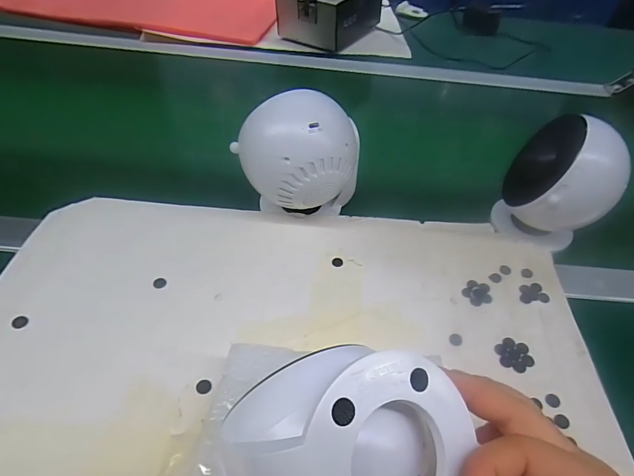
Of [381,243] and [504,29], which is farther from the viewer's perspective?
[504,29]

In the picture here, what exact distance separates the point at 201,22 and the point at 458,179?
3.035 feet

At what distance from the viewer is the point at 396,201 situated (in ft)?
4.680

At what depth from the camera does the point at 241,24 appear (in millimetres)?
754

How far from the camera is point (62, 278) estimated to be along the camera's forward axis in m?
0.346

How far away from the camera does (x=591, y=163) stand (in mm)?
322

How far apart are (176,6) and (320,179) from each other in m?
0.641

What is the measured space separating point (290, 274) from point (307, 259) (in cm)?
2.2

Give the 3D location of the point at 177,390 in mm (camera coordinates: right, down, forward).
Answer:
(-98, 109, 278)

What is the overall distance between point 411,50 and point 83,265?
0.650 m

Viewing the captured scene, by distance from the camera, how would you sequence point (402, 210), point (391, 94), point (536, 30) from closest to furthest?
point (536, 30) < point (391, 94) < point (402, 210)

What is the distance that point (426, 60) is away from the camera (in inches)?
28.50

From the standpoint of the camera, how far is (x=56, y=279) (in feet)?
1.133

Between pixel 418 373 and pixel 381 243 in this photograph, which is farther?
pixel 381 243

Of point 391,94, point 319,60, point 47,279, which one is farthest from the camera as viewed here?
point 391,94

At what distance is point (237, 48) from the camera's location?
72.7 cm

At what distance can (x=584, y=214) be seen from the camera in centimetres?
34.4

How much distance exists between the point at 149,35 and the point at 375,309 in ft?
2.194

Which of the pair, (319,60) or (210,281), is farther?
(319,60)

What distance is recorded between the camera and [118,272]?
35.3 centimetres

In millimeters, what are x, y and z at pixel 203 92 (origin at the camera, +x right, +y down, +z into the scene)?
(-323, -416, 1176)

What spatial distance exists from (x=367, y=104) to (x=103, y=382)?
1164 millimetres

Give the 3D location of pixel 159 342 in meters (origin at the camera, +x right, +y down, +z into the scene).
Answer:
(-0.121, 0.082, 0.308)
